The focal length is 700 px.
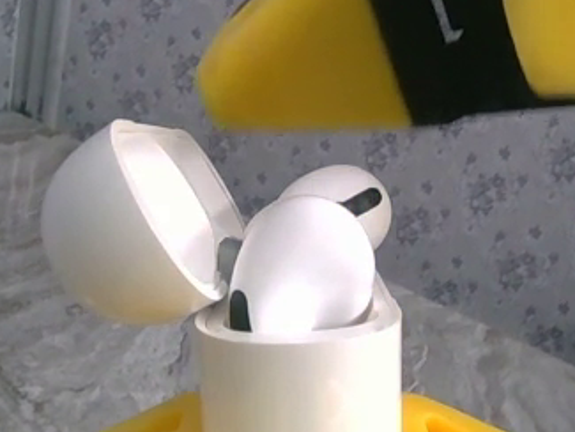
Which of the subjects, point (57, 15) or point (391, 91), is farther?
point (57, 15)

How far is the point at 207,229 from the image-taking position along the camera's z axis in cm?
7.3

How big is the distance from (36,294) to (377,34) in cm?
43.2

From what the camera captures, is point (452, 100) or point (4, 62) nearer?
point (452, 100)

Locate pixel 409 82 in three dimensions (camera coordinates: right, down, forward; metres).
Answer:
(0.034, -0.037, 0.190)

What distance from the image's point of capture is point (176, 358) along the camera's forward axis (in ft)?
1.711

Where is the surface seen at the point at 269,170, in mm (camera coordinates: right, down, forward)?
(-20, -51, 778)

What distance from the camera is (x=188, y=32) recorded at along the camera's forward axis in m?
0.751

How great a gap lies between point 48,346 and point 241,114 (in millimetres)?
384

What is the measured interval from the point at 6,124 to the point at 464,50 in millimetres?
674

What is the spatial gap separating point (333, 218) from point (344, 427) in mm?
21

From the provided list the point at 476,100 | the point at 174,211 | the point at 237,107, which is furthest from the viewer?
the point at 476,100

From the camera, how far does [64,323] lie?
20.53 inches

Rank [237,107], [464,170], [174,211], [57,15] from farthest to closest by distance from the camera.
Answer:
1. [57,15]
2. [464,170]
3. [237,107]
4. [174,211]

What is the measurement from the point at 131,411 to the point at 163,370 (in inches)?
1.78

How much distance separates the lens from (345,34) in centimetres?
17.9

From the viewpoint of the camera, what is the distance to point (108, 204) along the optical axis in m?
0.064

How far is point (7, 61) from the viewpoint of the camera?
794mm

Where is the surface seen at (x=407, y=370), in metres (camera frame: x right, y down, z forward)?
(0.099, 0.127, 0.580)

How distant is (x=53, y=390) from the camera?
18.35 inches

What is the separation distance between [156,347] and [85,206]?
479 millimetres

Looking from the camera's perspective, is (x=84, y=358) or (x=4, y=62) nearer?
(x=84, y=358)

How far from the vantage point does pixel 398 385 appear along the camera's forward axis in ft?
0.232
